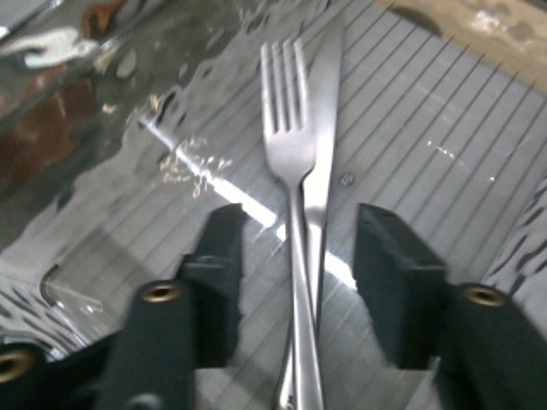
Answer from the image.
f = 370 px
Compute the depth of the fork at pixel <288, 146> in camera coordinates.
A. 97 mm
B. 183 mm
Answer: B. 183 mm
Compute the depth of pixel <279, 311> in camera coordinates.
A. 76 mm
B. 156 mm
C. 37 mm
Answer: B. 156 mm
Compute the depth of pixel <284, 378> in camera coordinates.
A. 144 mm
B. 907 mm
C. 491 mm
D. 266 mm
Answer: A. 144 mm
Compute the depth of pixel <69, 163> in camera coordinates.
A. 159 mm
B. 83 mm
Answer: A. 159 mm
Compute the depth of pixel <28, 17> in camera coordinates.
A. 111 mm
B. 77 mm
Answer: A. 111 mm
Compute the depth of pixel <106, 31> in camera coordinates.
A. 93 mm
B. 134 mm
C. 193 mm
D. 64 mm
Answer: B. 134 mm
